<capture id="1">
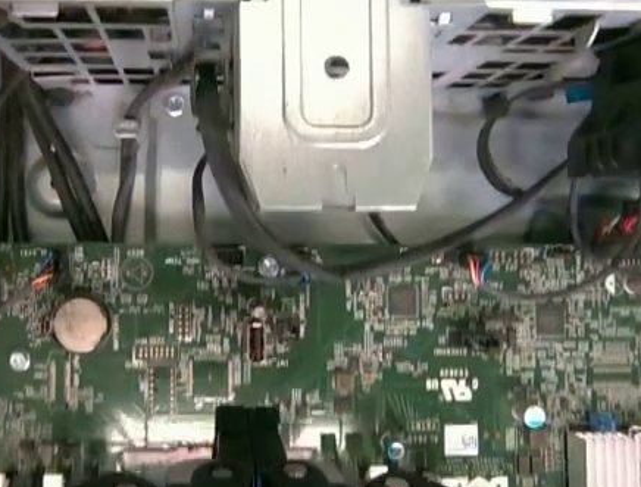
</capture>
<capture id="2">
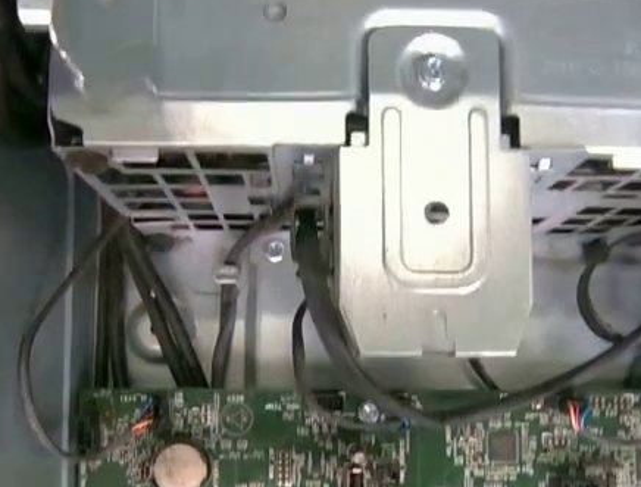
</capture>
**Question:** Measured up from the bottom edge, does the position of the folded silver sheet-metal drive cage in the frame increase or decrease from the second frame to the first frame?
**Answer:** Increase

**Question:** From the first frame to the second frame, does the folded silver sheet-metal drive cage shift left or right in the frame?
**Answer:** Right

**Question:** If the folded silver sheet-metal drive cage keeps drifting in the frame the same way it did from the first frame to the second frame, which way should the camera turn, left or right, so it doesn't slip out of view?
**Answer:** Right

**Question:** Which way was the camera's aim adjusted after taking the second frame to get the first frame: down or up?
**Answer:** Down

